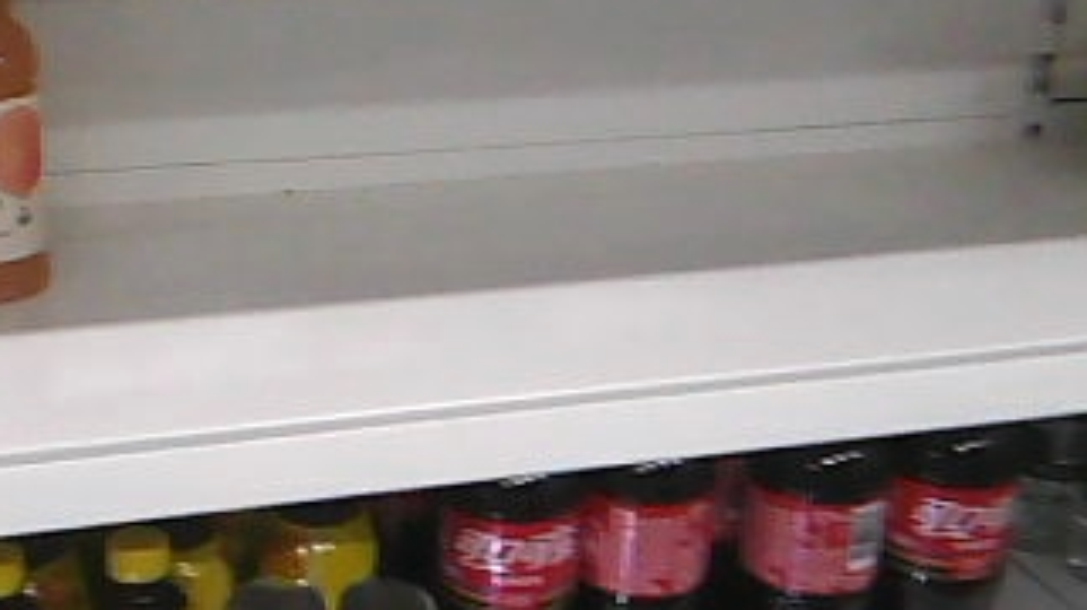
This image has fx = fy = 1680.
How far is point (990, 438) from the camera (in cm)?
97.5
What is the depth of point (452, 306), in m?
0.846
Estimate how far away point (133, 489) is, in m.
0.691
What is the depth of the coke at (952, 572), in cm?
100.8
